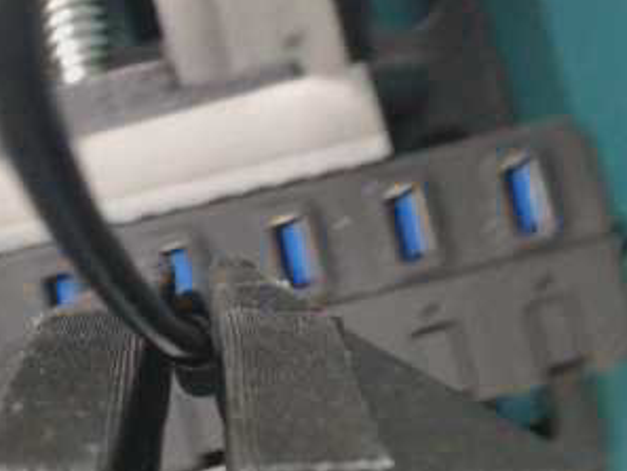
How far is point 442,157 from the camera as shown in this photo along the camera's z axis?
24.4cm

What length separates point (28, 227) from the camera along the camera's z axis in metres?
0.243

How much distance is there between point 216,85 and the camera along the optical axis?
250 millimetres

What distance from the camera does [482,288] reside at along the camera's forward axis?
0.242 metres

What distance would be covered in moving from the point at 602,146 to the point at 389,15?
5.4cm

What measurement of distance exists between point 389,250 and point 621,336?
0.139 feet

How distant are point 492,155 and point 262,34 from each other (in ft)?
0.183

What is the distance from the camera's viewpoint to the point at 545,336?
242mm

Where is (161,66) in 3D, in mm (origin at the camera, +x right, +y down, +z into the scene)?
(-27, -31, 253)

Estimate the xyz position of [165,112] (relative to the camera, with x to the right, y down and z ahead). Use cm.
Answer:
(-2.6, -2.2, 24.6)

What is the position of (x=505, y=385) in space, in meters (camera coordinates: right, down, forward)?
(0.033, 0.026, 0.241)

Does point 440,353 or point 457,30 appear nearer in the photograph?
point 440,353

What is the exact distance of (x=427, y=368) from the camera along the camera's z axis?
0.786 feet

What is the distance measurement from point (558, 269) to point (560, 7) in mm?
82

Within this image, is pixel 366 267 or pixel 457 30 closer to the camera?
pixel 366 267

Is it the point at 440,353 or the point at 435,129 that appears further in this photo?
the point at 435,129

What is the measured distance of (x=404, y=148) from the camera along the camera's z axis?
289mm

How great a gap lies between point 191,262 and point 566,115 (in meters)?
0.102

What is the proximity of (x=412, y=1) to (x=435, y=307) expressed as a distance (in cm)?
8.9

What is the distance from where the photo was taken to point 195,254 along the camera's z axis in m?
0.241

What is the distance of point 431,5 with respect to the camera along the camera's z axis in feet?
0.977
